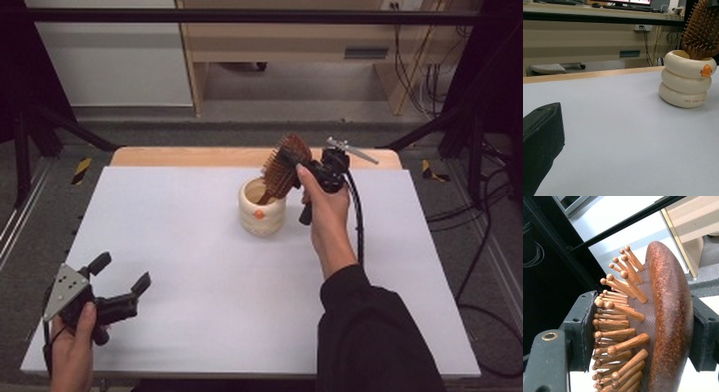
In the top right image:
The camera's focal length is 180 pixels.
How wide does the cup at x=685, y=79 measure? Roughly is fine. Tell me briefly. -> It measures about 10 centimeters.
